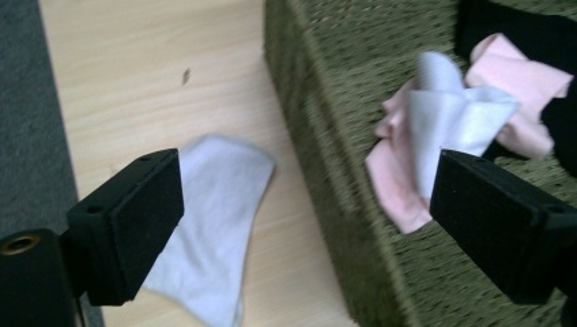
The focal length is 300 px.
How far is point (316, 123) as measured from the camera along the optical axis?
7.81 inches

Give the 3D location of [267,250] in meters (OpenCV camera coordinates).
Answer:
(-0.017, 0.073, 0.248)

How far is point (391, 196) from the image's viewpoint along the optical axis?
250mm

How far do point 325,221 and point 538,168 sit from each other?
22.2 centimetres

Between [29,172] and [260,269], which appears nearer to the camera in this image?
[260,269]

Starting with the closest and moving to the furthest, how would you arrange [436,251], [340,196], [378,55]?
[340,196] → [436,251] → [378,55]

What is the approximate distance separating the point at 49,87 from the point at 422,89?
107.0 centimetres

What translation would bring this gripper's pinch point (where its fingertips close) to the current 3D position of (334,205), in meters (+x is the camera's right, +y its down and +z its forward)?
(0.021, 0.022, 0.089)

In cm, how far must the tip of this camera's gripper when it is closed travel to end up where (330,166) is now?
8.4

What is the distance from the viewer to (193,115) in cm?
26.7

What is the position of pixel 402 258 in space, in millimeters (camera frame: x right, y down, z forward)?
(99, 82, 253)

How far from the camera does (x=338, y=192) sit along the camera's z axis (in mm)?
189

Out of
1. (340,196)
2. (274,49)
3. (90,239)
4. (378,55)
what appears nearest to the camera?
(90,239)

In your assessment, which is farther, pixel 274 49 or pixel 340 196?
pixel 274 49

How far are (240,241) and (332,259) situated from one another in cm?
7.9

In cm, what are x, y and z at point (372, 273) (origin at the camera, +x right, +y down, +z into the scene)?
(4.8, 6.2, 16.4)

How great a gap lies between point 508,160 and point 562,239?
0.27 meters

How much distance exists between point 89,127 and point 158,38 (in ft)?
0.34

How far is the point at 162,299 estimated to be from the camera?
0.23m

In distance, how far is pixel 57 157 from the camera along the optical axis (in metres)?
0.85

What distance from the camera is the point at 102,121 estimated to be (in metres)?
0.26

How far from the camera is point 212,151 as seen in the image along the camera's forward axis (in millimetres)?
237

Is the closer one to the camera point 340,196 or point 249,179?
point 340,196

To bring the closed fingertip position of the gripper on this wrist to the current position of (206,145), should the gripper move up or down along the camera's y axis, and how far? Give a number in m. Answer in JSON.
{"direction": "up", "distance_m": 0.021}

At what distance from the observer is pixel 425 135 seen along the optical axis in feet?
0.73

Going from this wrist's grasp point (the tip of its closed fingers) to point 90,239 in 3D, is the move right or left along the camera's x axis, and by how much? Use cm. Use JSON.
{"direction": "left", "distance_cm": 5.2}

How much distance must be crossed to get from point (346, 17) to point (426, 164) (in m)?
0.16
